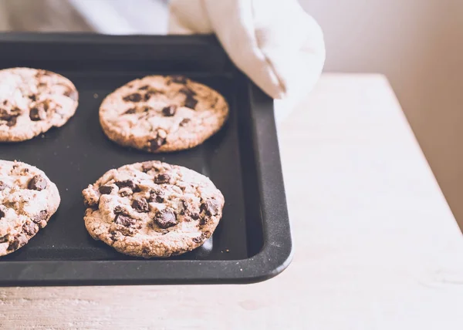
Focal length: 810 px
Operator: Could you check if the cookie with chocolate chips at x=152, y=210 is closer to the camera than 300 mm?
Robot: no
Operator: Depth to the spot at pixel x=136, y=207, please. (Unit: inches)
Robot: approx. 19.4 in
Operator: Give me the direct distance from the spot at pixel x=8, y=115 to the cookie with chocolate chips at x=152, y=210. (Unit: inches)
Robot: approx. 5.1 in
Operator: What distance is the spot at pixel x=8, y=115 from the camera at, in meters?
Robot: approx. 0.547 m
